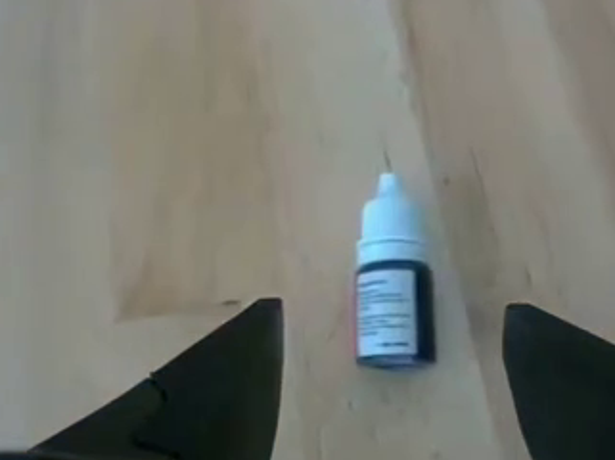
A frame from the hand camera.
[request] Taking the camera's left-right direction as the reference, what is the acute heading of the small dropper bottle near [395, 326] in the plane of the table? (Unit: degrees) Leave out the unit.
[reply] 89
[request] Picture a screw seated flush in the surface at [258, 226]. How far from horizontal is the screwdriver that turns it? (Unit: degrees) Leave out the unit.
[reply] 90
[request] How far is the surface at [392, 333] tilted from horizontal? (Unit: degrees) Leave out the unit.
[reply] 12
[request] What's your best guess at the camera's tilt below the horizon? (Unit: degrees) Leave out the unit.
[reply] 71
